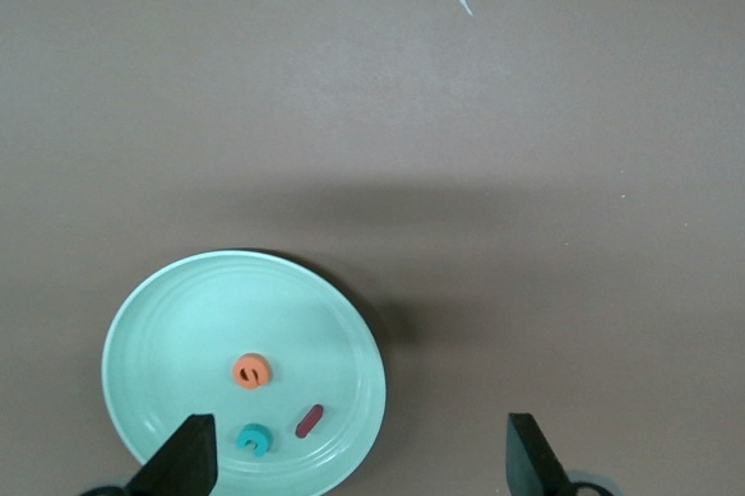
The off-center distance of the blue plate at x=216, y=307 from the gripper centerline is twelve centimetres to the left.
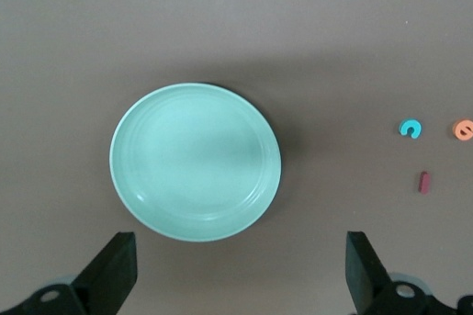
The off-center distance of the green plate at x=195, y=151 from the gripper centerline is seven centimetres to the left.
